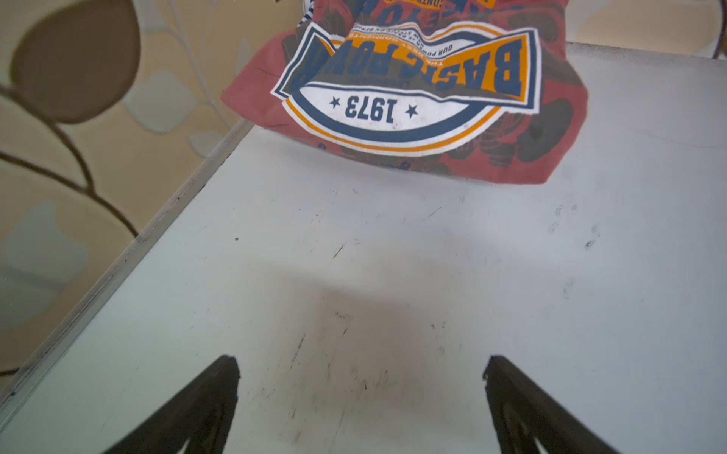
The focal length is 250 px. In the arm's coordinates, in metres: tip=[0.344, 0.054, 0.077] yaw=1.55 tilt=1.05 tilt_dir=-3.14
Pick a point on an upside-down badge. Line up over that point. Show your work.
Upside-down badge: at (378, 110)
Spot straight below the gripper: (364, 386)
Offset right in the image ~ 0.011 m
Offset up in the image ~ 0.136 m
Image right, in the arm's axes = (cos(yaw), sin(yaw)) = (cos(1.55), sin(1.55)) = (0.021, 1.000)
Image up, in the arm's axes = (-sin(yaw), cos(yaw)) = (-1.000, 0.021)
Move = offset right * image right + offset up * image up = 0.011 * (0.021, 1.000) + 0.136 * (-1.000, 0.021) = (-0.136, 0.014) m
New position = tip + move = (0.344, 0.054) + (-0.136, 0.014) = (0.208, 0.068) m
Distance to move = sqrt((-0.136)**2 + 0.014**2) = 0.137 m
Lined up to begin with (within 0.02 m)? 0.137 >= 0.02, so no
